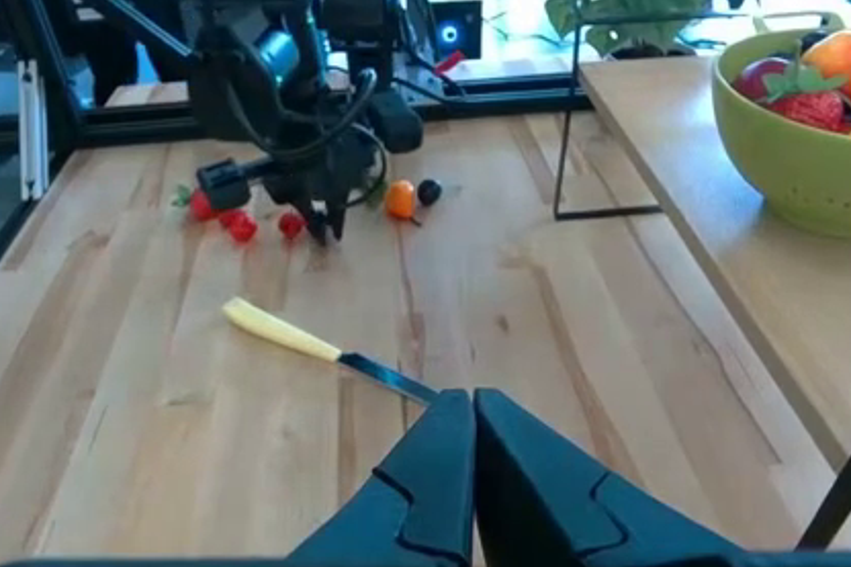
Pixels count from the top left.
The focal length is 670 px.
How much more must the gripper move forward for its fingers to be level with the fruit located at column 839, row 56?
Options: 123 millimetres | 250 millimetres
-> 250 millimetres
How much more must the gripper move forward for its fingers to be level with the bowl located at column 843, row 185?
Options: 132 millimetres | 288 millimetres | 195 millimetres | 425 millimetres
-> 195 millimetres
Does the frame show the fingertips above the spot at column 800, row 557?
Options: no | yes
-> yes
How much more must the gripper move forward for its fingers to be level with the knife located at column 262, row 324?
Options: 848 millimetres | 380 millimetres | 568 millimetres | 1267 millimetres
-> 380 millimetres
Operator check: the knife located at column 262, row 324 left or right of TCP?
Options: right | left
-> left
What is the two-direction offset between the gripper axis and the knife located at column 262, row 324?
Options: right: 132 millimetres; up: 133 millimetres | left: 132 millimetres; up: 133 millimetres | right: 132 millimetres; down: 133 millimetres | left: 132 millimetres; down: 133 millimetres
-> left: 132 millimetres; down: 133 millimetres
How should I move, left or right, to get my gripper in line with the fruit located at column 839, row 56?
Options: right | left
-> right
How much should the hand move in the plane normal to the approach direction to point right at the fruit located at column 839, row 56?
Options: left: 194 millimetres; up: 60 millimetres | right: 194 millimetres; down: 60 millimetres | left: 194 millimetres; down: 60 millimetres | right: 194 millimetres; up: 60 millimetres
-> right: 194 millimetres; up: 60 millimetres
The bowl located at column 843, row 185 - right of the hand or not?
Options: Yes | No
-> Yes
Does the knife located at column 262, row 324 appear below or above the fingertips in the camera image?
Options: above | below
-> above
